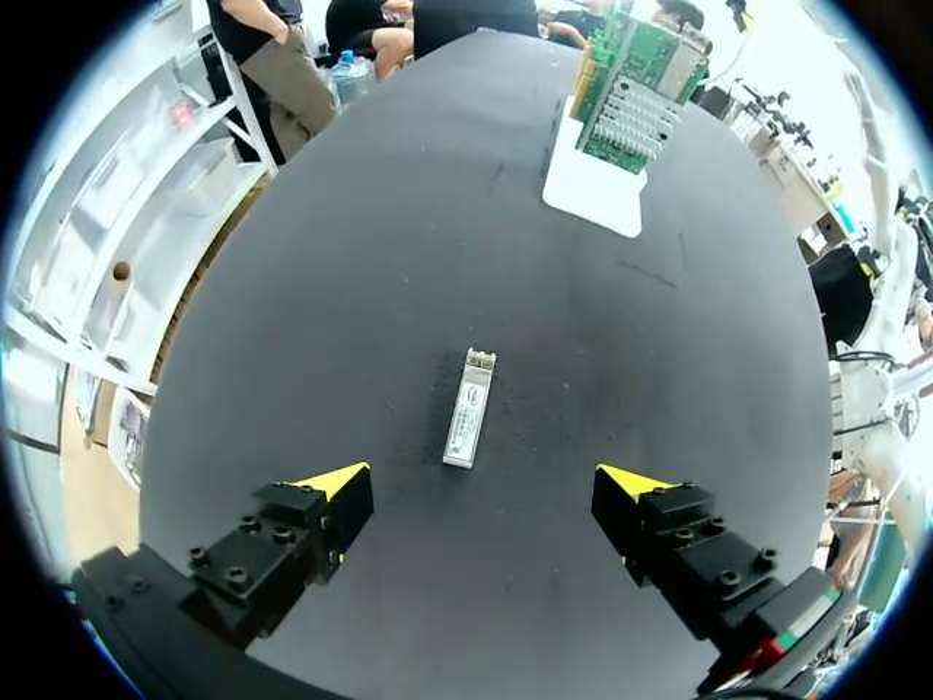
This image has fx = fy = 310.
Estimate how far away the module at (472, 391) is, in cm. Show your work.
True size ≈ 5.6 cm
Edge pixels: (456, 465), (482, 351)
Apparent size = √((482 - 456)² + (465 - 351)²) = 117 px
Distance = focal length · true size / apparent size = 310 · 5.6 / 117 = 14.8 cm
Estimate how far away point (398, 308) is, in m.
0.16
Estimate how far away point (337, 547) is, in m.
0.07
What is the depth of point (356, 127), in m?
0.21
